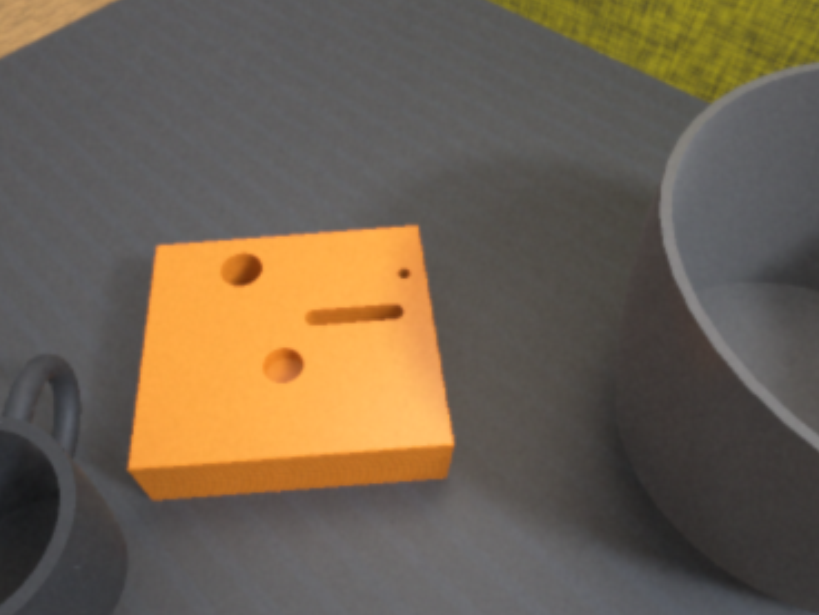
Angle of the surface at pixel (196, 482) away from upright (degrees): 0 deg
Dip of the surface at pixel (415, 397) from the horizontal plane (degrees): 0 deg
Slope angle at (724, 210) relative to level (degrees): 80 deg
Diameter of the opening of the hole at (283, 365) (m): 0.016 meters
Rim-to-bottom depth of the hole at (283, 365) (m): 0.008 meters
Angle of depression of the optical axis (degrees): 54 deg
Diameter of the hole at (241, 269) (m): 0.018 meters
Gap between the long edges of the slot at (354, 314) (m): 0.008 meters
